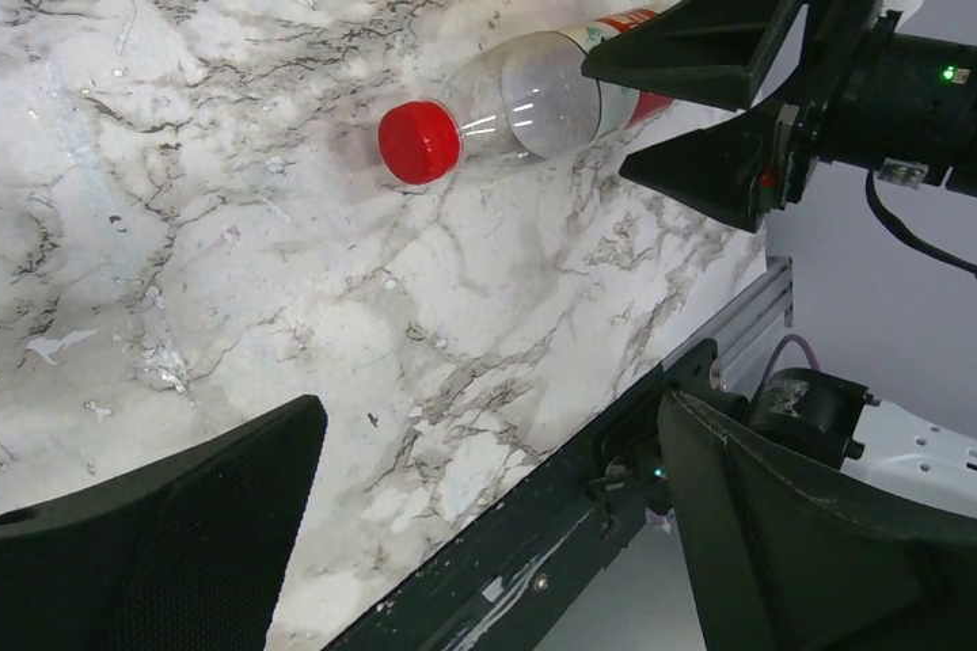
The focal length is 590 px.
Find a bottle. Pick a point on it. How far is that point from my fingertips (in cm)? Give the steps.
Where the fingertips would meet: at (489, 406), depth ≈ 14.9 cm
Bottle: at (519, 111), depth ≈ 27.4 cm
Forward = object depth - fingertip depth = 27.4 - 14.9 = 12.5 cm
Right of the fingertips ≈ 0.8 cm
Down from the fingertips ≈ -12.1 cm
Straight-line distance = sqrt(forward^2 + right^2 + down^2) = sqrt(12.5^2 + 0.8^2 + (-12.1)^2) = 17.4 cm
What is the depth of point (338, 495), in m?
0.27
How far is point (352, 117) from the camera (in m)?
0.26
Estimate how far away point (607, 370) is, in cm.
43.5
